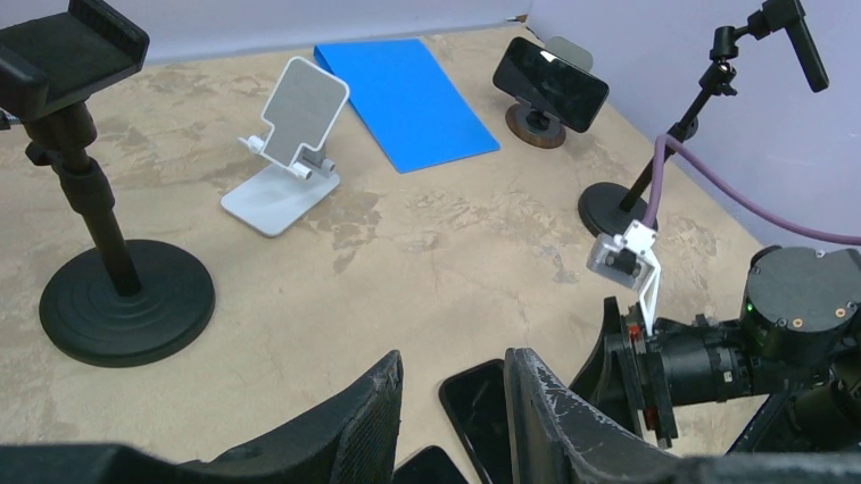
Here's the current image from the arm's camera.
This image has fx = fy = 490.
- Along the viewing direction, how far away is the thin dark phone near 534,76 in cm? Round it.
- 64 cm
- what length is the thin dark phone near 534,76
Use cm. Round it.
- 14 cm
- Range to the white folding stand near 272,199 in cm? Round it.
- 48 cm
- Any idea how far the white folding stand near 272,199 is from the small phone stand near 537,127 in cm? Round it.
- 38 cm
